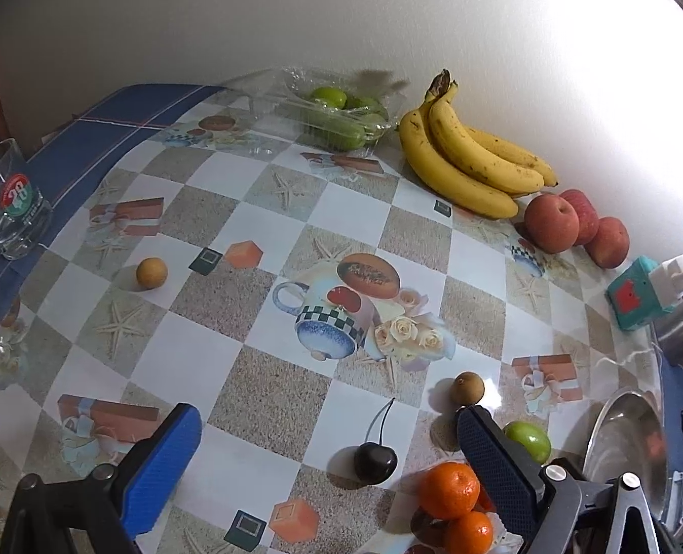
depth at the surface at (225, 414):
179 millimeters
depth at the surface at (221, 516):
139 millimeters
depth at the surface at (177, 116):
369 millimeters
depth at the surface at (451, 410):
207 millimeters
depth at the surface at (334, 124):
329 millimeters
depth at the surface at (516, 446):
76 millimeters
